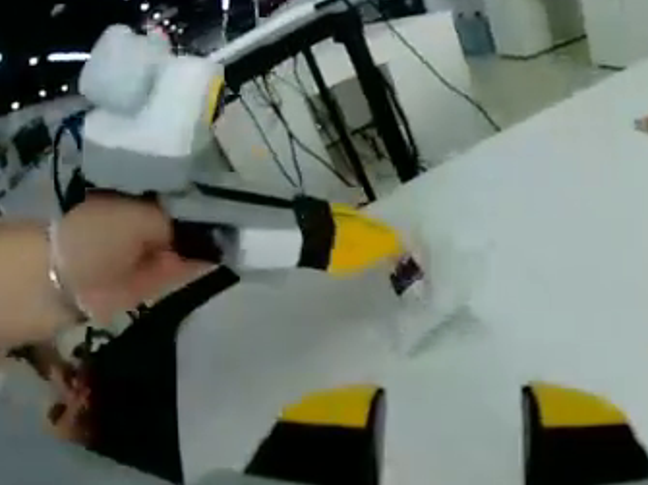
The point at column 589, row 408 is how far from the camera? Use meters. 0.082 m
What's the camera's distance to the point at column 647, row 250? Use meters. 0.170 m
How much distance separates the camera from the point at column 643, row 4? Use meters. 1.529 m
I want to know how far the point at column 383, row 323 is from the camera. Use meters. 0.233 m
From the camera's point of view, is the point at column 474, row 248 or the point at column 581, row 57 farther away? the point at column 581, row 57
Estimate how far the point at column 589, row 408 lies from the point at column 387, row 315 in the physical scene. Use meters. 0.157 m
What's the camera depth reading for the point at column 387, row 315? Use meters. 0.236 m
